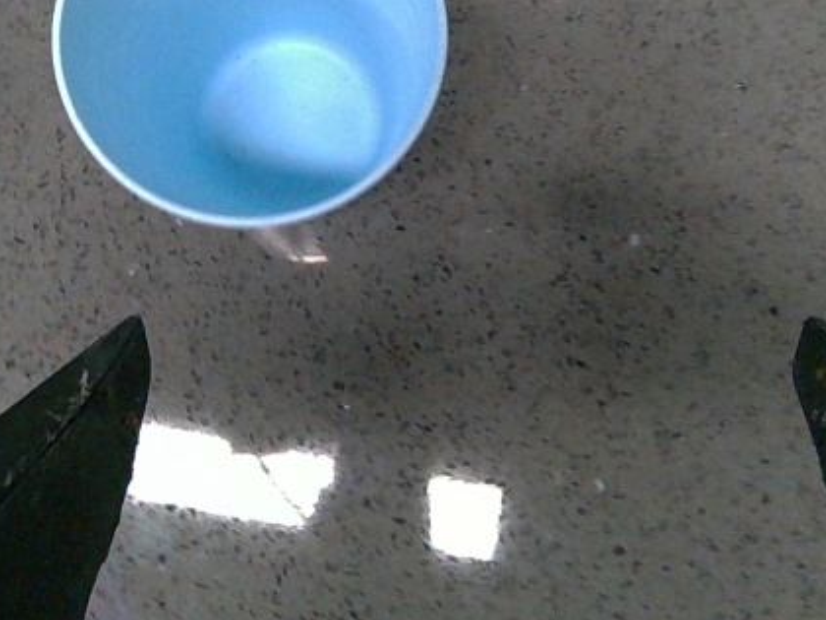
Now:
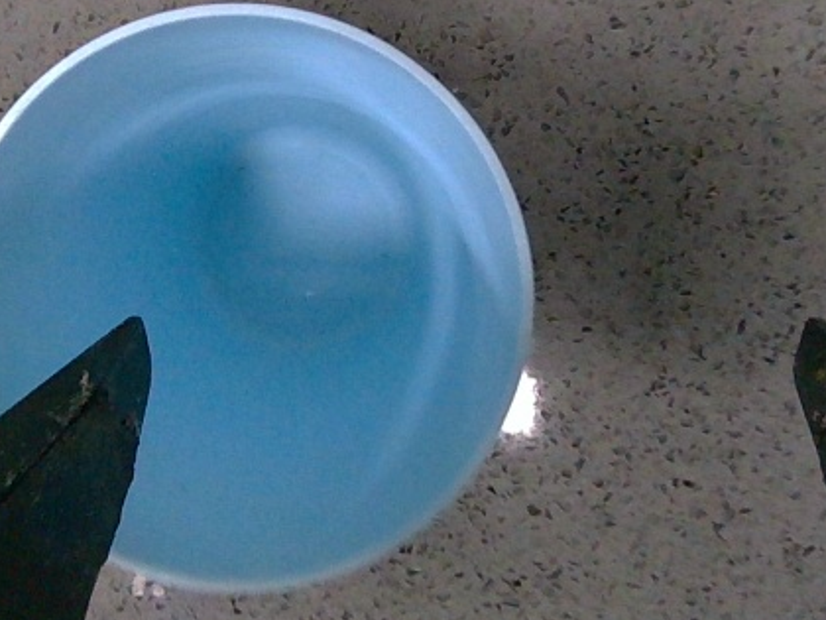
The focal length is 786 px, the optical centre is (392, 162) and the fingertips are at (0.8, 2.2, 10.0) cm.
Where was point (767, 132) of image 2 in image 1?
[667, 91]
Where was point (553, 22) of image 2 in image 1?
out of view
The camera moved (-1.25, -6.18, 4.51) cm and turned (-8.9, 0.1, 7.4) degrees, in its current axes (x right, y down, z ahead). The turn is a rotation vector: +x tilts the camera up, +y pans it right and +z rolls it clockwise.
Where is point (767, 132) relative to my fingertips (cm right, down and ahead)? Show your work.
Match in image 1: (667, 91)
Lens distortion: small
Without the rotation = (667, 91) rotated by (8.9, -0.1, -7.4) degrees = (654, -71)
Disparity in y = -71 - 132 = -203 px
Pixels from centre = -71 - 162 = -233 px
Depth = (focal length · move down - pixels from centre · move ahead) / disparity = (786 · (-6.18) - (-233) · 4.51) / (-203) = (-4857.48 - (-1050.83)) / (-203) = -3806.65 / (-203) = 18.8 cm
Right of the camera = (x - centre x) · depth / focal length = (767 - 392) · 18.8 / 786 = 9.0 cm
Down from the camera = (y - centre y) · depth / focal length = (132 - 162) · 18.8 / 786 = -0.7 cm
From the fingertips = (right, down, depth) - fingertips = (9.0, -0.7, 18.8) - (0.8, 2.2, 10.0) = (8.2, -2.9, 8.8) cm
Between the fingers? no
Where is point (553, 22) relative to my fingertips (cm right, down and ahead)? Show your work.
Match in image 1: out of view, so can't triangulate
Depth by eye ≈ 18.6 cm
Right of the camera = (x - centre x) · depth / focal length = (553 - 392) · 18.6 / 786 = 3.8 cm
Down from the camera = (y - centre y) · depth / focal length = (22 - 162) · 18.6 / 786 = -3.3 cm
From the fingertips = (right, down, depth) - fingertips = (3.8, -3.3, 18.6) - (0.8, 2.2, 10.0) = (3.0, -5.5, 8.6) cm
Between the fingers? no
